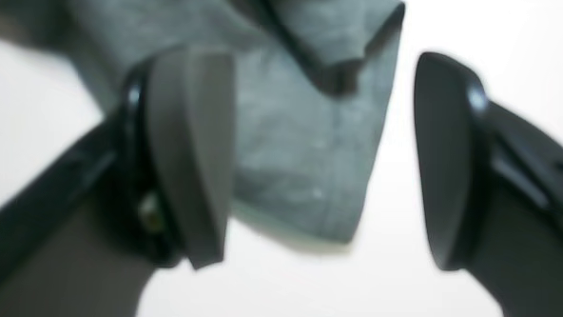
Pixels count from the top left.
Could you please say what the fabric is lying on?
A white surface

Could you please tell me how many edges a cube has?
Twelve edges

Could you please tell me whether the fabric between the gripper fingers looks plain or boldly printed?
Plain, slightly mottled

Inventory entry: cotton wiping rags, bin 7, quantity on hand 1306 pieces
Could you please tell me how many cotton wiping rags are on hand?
There are 1306 pieces on hand.

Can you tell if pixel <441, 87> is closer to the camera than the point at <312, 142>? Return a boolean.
true

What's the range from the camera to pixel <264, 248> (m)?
0.214 metres

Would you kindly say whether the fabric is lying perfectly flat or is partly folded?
Partly folded

